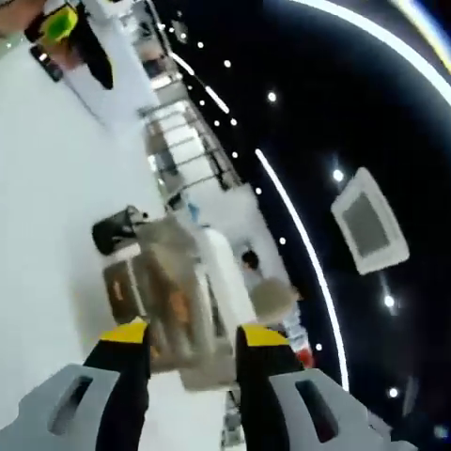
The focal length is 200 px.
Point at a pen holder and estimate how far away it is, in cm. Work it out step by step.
Pixel: (117, 228)
Opposite edges: (109, 215), (124, 244)
Size in pixels = √((124 − 109)² + (244 − 215)²) = 33 px
True size ≈ 6.8 cm
Depth = focal length × true size / size in pixels = 200 × 6.8 / 33 = 41.2 cm
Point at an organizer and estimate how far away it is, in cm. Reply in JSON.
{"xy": [170, 305], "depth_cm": 21.3}
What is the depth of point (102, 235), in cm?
38.3
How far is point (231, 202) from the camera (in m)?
5.167
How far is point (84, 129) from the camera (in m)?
0.469
